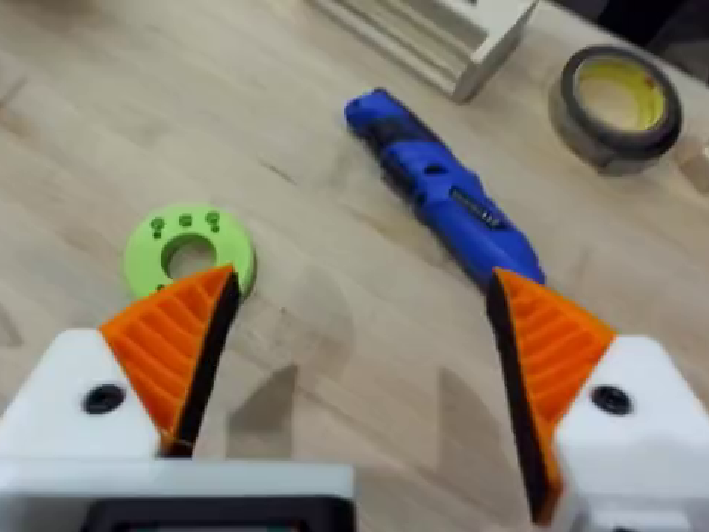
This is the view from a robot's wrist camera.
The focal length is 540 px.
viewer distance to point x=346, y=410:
15 in
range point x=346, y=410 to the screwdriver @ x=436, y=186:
7 in
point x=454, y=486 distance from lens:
14 in
